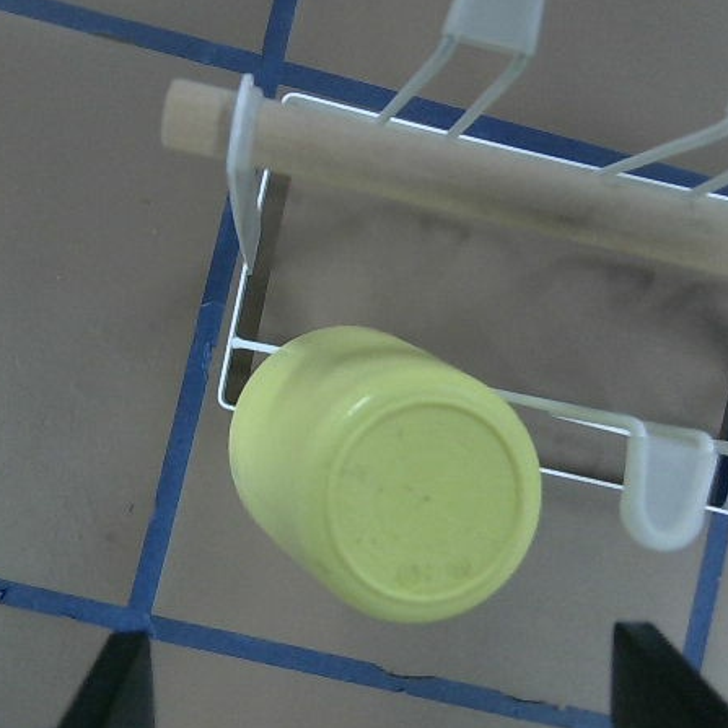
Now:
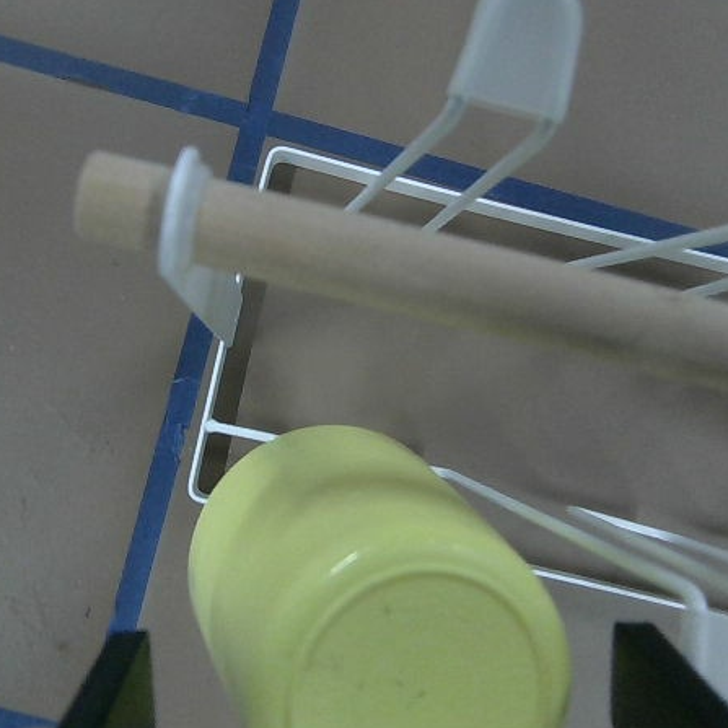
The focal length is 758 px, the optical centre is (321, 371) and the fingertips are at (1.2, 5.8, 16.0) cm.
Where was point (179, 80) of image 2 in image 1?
[200, 35]
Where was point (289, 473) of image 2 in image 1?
[315, 354]
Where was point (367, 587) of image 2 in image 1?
[384, 415]
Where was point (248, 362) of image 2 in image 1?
[267, 288]
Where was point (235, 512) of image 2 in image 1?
[271, 387]
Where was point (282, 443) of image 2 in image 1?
[307, 338]
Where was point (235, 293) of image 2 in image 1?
[257, 222]
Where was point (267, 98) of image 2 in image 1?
[279, 50]
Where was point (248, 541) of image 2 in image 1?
[283, 405]
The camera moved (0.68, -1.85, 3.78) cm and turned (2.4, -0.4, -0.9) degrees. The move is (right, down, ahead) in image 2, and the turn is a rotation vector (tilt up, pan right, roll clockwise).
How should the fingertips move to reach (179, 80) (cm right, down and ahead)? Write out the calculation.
In image 1: (200, 35)
Lens distortion: small
Without the rotation = (200, 35) rotated by (-2.4, 0.4, 0.9) degrees = (212, 71)
Disparity in x = 212 - 179 = 33 px
Pixels from centre = 212 - 321 = -109 px
Depth = (focal length · move right - pixels from centre · move ahead) / disparity = (758 · 0.68 - (-109) · 3.78) / 33 = (515.44 - (-412.02)) / 33 = 927.46 / 33 = 28.1 cm
Right of the camera = (x - centre x) · depth / focal length = (179 - 321) · 28.1 / 758 = -5.3 cm
Down from the camera = (y - centre y) · depth / focal length = (80 - 371) · 28.1 / 758 = -10.8 cm
Offset = (right, down, depth) - fingertips = (-5.3, -10.8, 28.1) - (1.2, 5.8, 16.0) = (-6.5, -16.6, 12.1) cm
Between the fingers? no
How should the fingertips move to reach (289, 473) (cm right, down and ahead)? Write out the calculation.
In image 1: (315, 354)
Lens distortion: small
Without the rotation = (315, 354) rotated by (-2.4, 0.4, 0.9) degrees = (320, 386)
Disparity in y = 386 - 473 = -87 px
Pixels from centre = 386 - 371 = 15 px
Depth = (focal length · move down - pixels from centre · move ahead) / disparity = (758 · (-1.85) - 15 · 3.78) / (-87) = (-1402.3 - 56.7) / (-87) = -1459 / (-87) = 16.8 cm
Right of the camera = (x - centre x) · depth / focal length = (289 - 321) · 16.8 / 758 = -0.7 cm
Down from the camera = (y - centre y) · depth / focal length = (473 - 371) · 16.8 / 758 = 2.3 cm
Offset = (right, down, depth) - fingertips = (-0.7, 2.3, 16.8) - (1.2, 5.8, 16.0) = (-1.9, -3.5, 0.8) cm
Between the fingers? no
